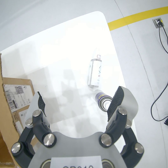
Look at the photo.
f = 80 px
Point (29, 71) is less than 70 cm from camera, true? Yep.
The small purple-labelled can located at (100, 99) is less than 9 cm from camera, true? Nope.
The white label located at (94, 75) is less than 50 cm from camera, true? Yep.
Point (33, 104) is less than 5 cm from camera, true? Nope.
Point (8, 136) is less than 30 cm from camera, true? Yep.
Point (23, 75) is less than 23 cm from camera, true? Nope.
